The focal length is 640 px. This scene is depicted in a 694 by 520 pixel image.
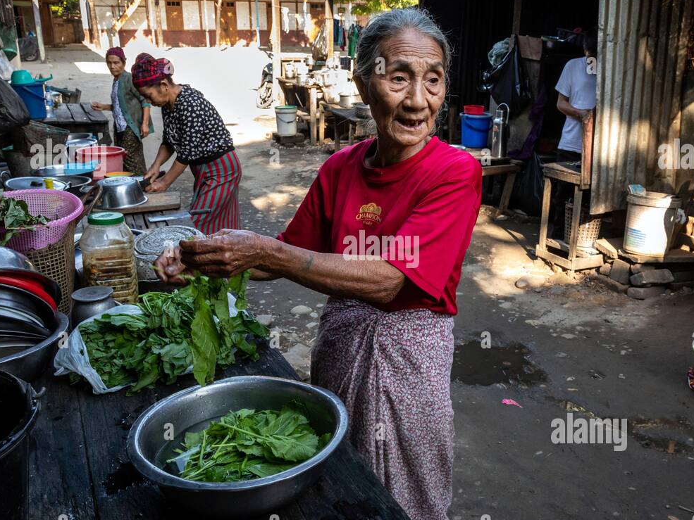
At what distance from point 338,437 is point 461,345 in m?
3.73

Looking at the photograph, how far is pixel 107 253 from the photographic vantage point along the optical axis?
9.93 ft

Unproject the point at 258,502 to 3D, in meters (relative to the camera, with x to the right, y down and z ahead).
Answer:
(-0.21, 0.58, 1.52)

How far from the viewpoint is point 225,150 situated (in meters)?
5.21

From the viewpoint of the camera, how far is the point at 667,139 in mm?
6220

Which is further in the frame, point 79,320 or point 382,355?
point 79,320

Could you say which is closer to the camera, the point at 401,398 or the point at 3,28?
the point at 401,398

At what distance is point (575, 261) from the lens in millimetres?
6457

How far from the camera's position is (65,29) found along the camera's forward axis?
37410mm

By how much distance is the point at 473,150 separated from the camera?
8.35 meters

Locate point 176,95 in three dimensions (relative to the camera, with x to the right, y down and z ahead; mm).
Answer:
(-1322, -1281, 5115)

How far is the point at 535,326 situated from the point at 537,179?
3.11 m

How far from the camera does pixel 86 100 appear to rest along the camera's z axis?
18943mm

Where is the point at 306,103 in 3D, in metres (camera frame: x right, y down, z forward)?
(-0.92, -3.57, 14.78)

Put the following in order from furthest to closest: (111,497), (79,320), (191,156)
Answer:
(191,156)
(79,320)
(111,497)

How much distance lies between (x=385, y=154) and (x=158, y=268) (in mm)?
787

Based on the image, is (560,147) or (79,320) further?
(560,147)

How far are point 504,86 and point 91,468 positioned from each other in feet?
24.5

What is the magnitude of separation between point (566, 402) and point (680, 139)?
3.38 m

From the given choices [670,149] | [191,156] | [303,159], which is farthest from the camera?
[303,159]

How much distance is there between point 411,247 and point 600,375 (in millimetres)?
3446

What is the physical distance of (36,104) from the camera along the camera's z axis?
23.7 ft

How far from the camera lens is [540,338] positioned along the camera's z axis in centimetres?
528
